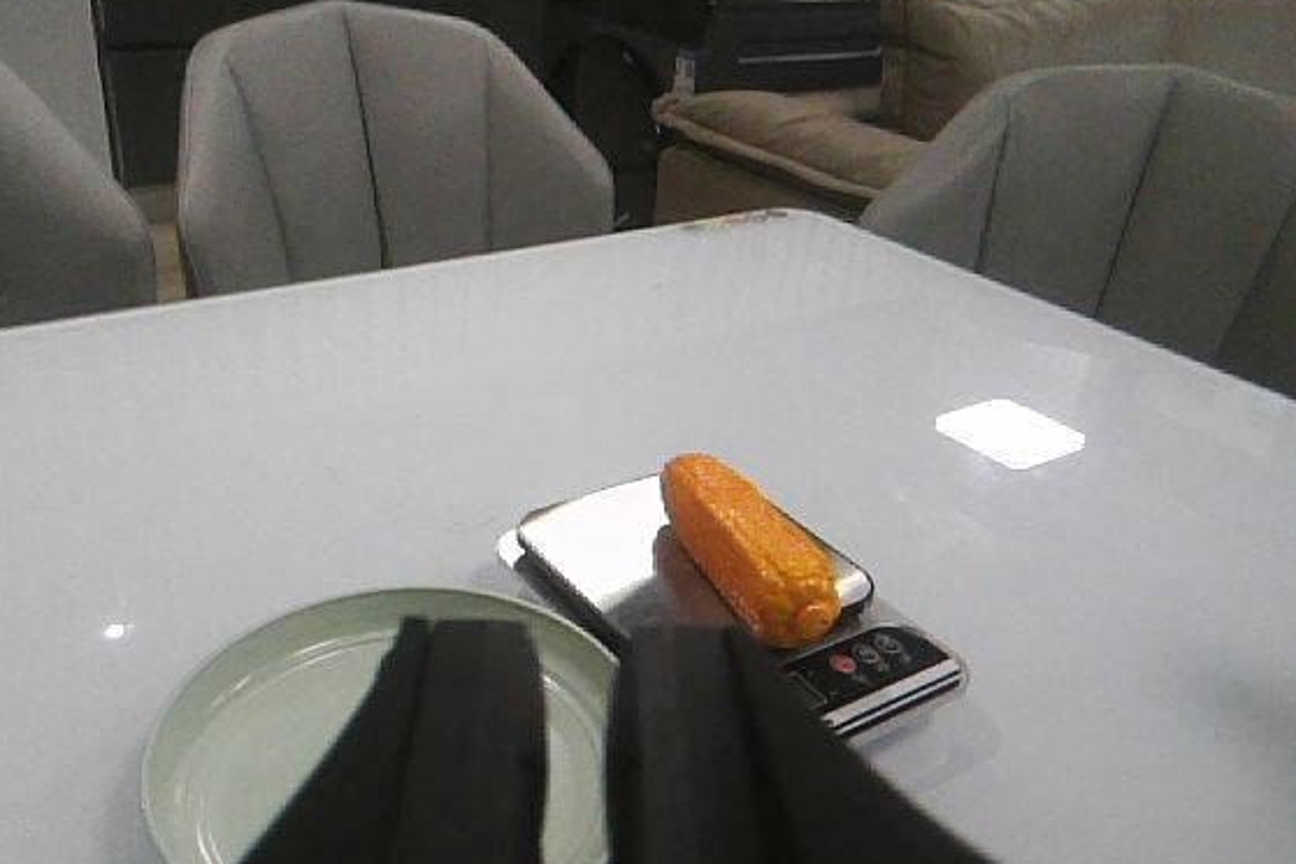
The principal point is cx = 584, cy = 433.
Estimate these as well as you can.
(1) What are the coordinates, in m, of the corn in a camera-centered frame with axes x right, y up, z backward?
Solution: 0.080, -0.059, -0.488
